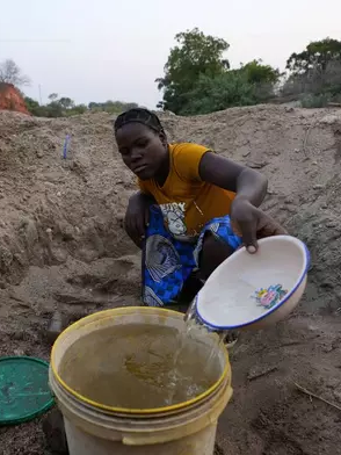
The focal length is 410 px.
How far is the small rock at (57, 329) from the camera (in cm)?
245.3
